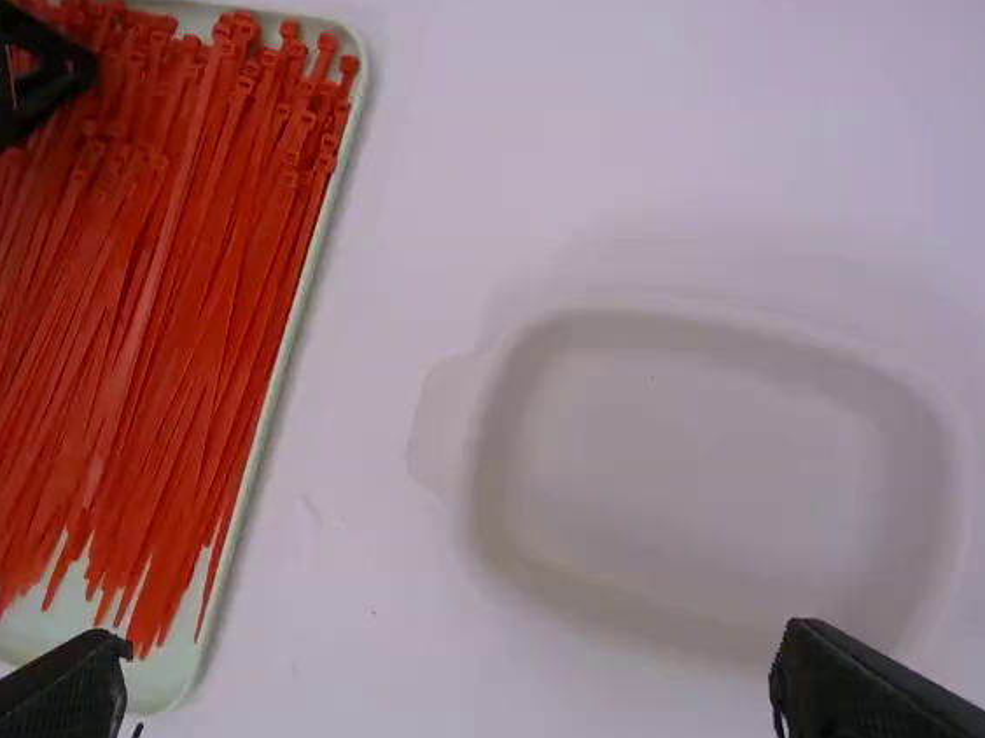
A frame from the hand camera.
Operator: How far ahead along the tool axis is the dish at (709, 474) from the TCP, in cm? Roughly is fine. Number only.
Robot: 20
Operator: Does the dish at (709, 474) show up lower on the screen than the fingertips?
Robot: no
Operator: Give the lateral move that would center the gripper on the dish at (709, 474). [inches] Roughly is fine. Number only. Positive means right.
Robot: +5
